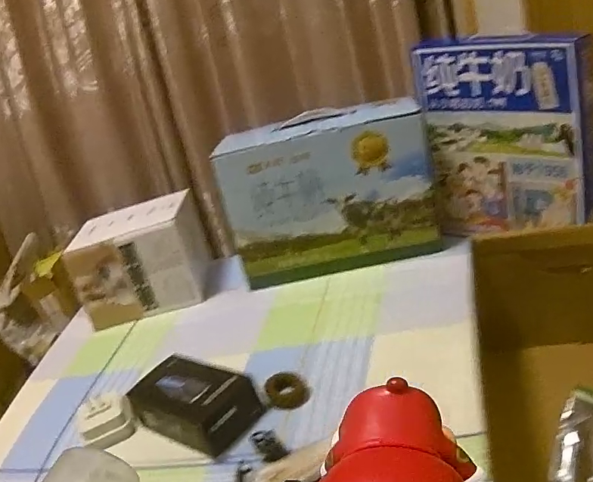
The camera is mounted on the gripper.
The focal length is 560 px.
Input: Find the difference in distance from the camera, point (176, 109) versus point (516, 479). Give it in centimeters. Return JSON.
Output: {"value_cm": 125.6}
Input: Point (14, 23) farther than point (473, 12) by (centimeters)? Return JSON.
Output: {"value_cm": 55.1}
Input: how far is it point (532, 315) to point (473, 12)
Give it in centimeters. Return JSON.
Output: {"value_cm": 77.2}
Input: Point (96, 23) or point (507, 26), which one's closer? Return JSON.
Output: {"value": "point (507, 26)"}
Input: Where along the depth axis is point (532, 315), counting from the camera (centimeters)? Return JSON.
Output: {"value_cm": 50.7}
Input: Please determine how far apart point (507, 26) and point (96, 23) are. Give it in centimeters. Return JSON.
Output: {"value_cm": 127.7}
